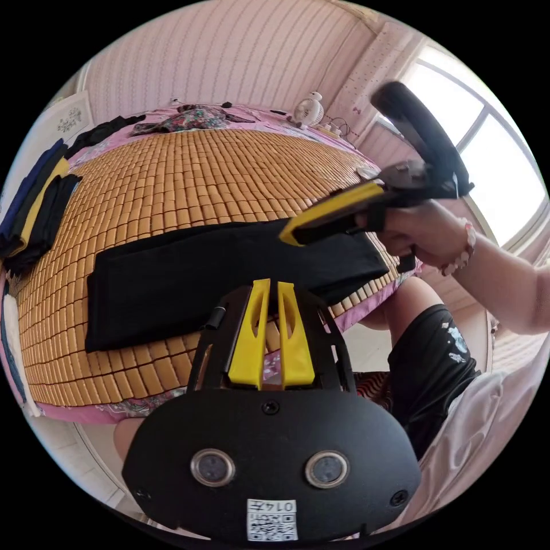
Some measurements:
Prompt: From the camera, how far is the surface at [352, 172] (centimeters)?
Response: 64.9 cm.

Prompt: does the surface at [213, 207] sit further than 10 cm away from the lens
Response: Yep.

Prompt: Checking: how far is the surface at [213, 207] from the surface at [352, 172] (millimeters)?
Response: 731 mm.

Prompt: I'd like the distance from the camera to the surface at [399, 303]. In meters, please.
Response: 0.394 m.

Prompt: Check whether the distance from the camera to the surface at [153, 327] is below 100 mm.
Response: Nope.

